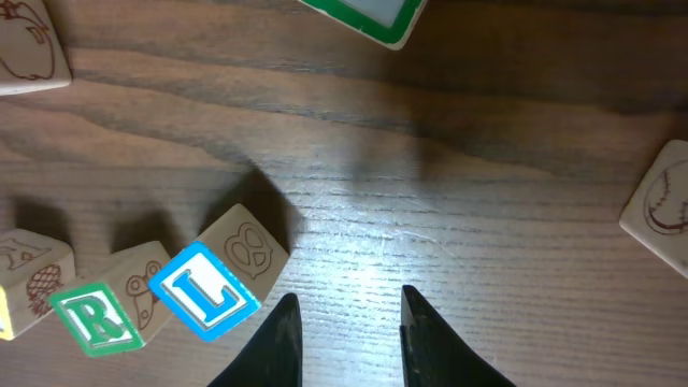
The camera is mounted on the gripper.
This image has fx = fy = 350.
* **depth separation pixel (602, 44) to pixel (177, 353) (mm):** 74
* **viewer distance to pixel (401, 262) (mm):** 131
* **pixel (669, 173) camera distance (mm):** 97
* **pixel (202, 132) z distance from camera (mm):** 127
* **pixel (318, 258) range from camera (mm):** 137
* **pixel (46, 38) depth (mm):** 120
